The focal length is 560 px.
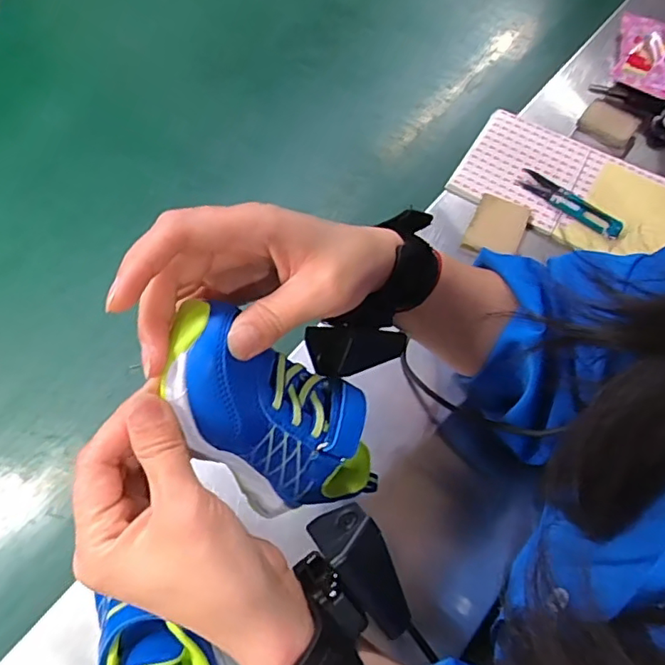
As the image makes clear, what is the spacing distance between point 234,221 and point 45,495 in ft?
1.082

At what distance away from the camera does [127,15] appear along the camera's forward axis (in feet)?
2.383

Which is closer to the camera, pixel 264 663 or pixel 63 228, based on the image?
pixel 264 663

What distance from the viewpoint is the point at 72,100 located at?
630 mm

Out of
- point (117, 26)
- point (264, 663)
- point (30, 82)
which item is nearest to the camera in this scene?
point (264, 663)

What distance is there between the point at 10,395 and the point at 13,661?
0.214 metres

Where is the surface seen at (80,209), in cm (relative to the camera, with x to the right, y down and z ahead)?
(-26.2, -12.7, 57.6)

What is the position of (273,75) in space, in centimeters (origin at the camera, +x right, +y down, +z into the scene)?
(-6.9, -29.7, 64.4)

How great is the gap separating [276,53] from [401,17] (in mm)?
162

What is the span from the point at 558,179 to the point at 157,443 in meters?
0.474

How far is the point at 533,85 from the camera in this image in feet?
2.059

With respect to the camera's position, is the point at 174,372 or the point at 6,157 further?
the point at 6,157

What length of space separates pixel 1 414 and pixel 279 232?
0.372 m

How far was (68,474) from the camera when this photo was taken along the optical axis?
45.5 centimetres

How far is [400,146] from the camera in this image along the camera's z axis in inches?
24.17

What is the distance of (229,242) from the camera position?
0.249 m

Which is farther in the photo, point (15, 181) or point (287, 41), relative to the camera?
point (287, 41)

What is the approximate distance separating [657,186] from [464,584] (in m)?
0.415

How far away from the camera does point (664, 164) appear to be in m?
0.559

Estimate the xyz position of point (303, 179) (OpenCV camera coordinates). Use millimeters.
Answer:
(-31, -162, 591)

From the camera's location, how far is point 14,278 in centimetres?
54.5

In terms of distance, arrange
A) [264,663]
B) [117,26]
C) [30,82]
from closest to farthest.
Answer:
[264,663]
[30,82]
[117,26]

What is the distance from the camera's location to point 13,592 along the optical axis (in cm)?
42.5
